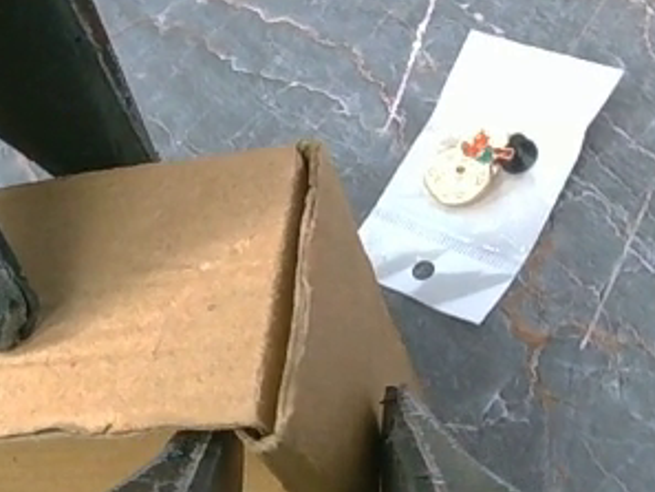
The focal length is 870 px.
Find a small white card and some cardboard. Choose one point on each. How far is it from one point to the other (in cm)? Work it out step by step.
Small white card: at (451, 257), depth ≈ 22.2 cm
Cardboard: at (206, 285), depth ≈ 12.4 cm
Difference in the image plane ≈ 5.1 cm
Depth difference = 22.2 - 12.4 = 9.8 cm
Straight-line distance = sqrt(difference in the image plane^2 + depth difference^2) = sqrt(5.1^2 + 9.8^2) = 11.0 cm
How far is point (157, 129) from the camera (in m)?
0.281
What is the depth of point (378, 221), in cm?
23.4
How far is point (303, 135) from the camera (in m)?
0.260
